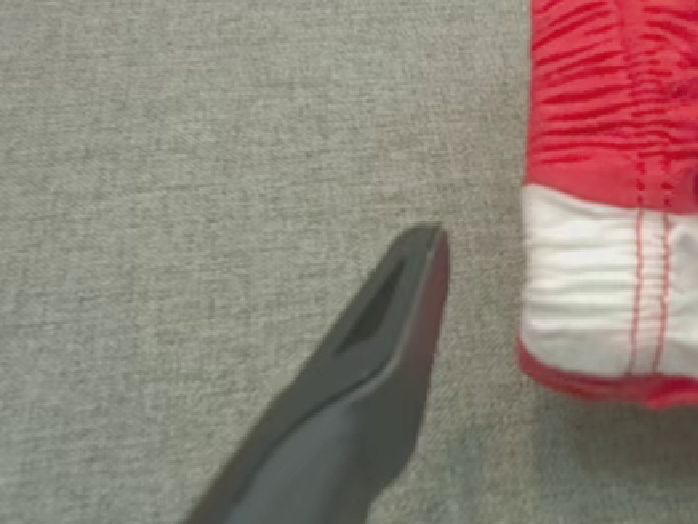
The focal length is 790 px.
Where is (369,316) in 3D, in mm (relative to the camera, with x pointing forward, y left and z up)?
(95, -3, -6)

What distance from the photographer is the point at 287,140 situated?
181 millimetres

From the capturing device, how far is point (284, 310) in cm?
15.6

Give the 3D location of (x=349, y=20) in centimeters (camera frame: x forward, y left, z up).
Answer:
(20.4, 0.0, 6.2)

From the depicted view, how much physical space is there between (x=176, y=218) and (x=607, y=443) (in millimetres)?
96

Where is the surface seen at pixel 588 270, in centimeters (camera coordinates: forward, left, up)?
(9.7, -3.0, -0.1)

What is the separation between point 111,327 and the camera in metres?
0.16

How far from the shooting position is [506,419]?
0.452ft

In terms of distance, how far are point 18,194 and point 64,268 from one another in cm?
2.3

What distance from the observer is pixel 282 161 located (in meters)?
0.18

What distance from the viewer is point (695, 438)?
0.13m

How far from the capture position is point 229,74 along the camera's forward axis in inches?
7.68

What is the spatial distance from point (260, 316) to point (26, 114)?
0.258 feet

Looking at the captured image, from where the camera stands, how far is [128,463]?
144 millimetres

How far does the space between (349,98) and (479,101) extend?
30mm

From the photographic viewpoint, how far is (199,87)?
19.4 cm
